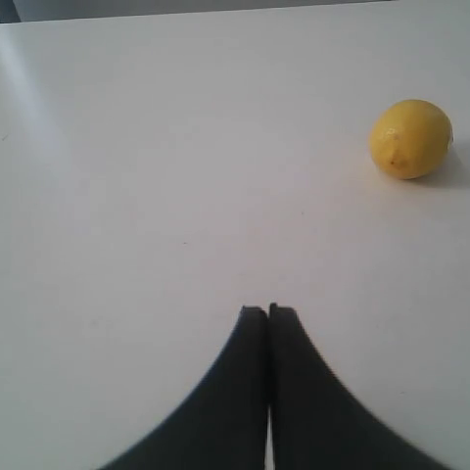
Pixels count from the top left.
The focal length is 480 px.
<question>If the gripper were to line up with the lemon, would it shift left or right?</question>
<answer>For the lemon, it's right.</answer>
<question>Along the approach axis only, how far from the fingertips to the lemon (m)? Roughly is fine.</question>
<answer>About 0.23 meters.</answer>
